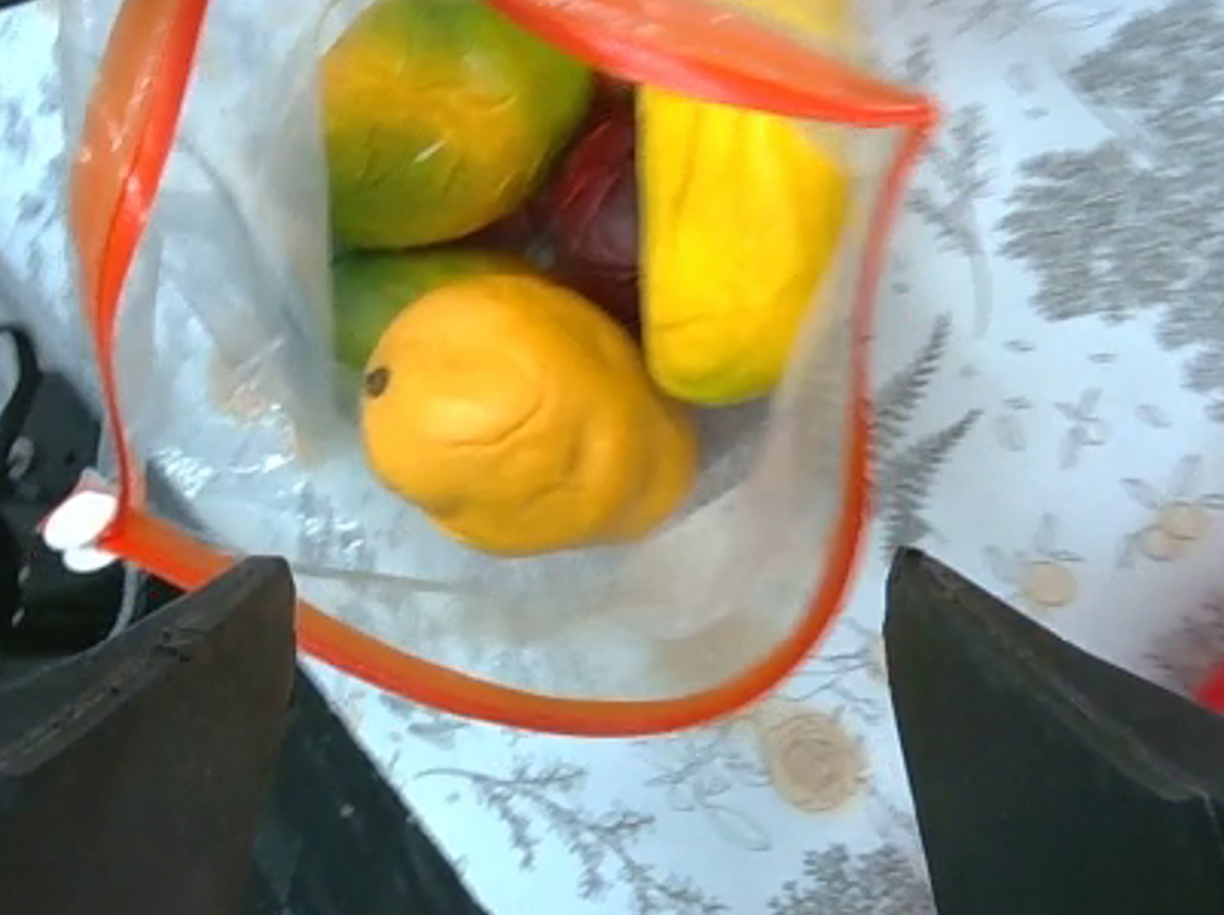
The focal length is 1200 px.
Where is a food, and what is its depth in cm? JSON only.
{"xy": [514, 413], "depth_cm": 25.7}
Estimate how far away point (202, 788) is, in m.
0.114
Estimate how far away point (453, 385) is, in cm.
25.8
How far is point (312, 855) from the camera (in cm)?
41.9
